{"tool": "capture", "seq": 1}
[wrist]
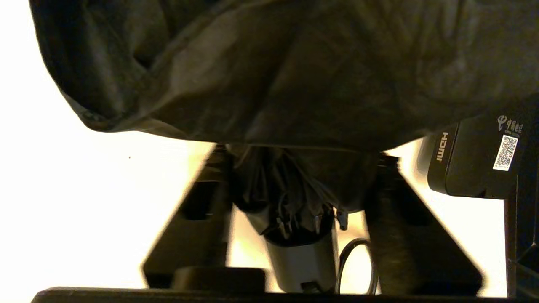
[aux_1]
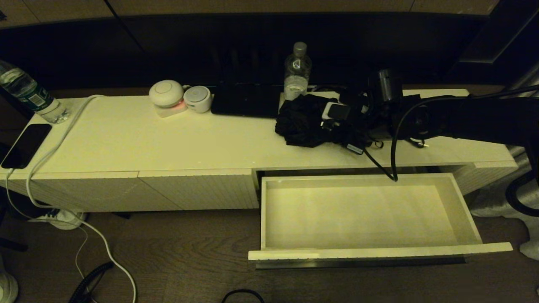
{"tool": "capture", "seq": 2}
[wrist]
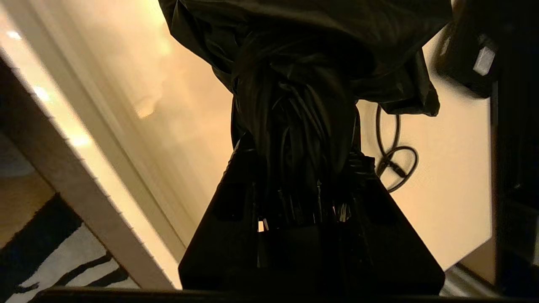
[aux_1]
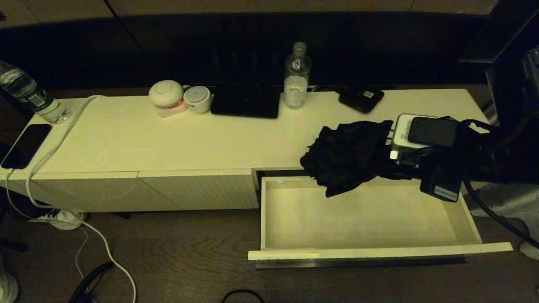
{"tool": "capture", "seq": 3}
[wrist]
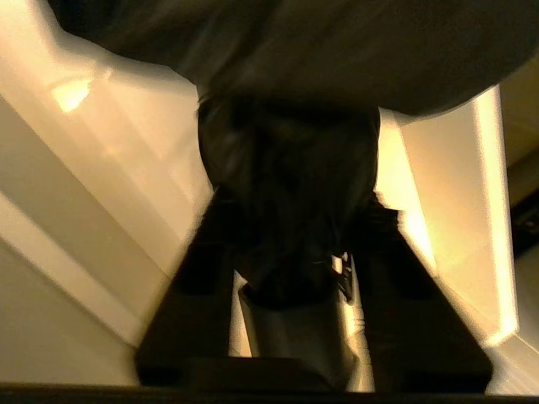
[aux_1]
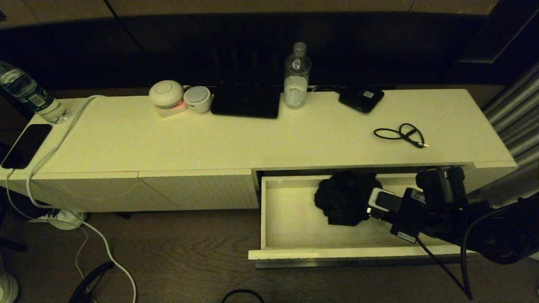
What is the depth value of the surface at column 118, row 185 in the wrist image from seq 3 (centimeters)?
19 centimetres.
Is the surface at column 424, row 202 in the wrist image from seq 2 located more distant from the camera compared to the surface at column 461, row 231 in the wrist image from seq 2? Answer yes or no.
No.
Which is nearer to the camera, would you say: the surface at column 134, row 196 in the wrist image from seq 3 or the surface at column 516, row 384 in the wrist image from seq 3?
The surface at column 134, row 196 in the wrist image from seq 3.
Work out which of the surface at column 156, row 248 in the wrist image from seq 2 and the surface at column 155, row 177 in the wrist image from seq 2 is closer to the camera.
The surface at column 156, row 248 in the wrist image from seq 2.
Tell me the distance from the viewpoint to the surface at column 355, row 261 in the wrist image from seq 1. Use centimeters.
21 centimetres.
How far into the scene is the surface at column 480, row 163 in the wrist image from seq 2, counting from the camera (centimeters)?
44 centimetres.
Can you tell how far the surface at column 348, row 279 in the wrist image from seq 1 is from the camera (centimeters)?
21 centimetres.
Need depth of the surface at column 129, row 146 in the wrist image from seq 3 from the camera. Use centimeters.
18 centimetres.
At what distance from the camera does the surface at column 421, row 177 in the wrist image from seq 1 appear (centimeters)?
22 centimetres.
